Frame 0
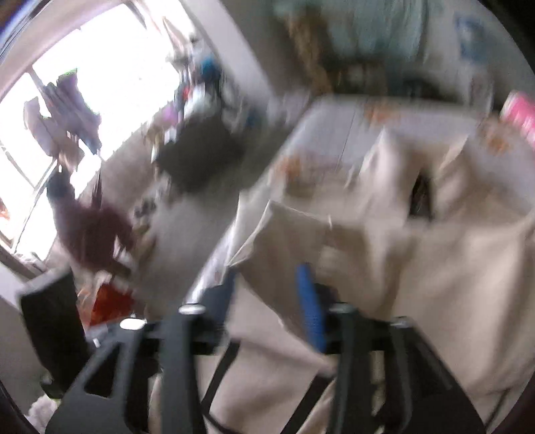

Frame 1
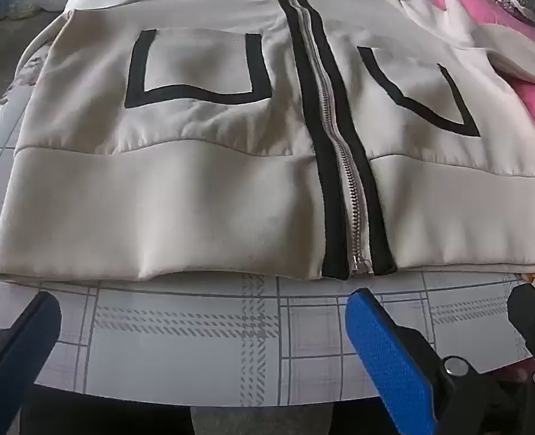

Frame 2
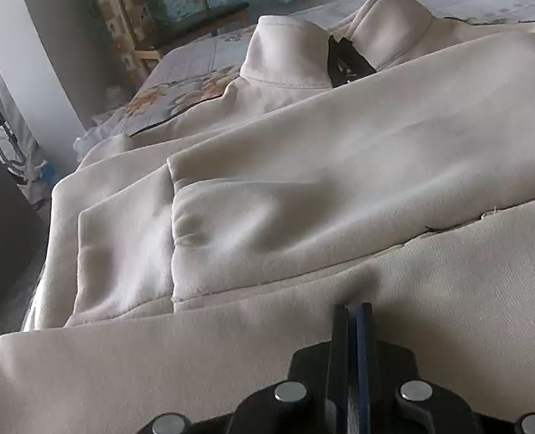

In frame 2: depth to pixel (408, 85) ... 0.2 meters
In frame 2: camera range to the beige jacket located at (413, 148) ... 0.2 meters
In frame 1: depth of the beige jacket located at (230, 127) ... 0.2 meters
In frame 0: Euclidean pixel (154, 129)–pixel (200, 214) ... 0.8 meters
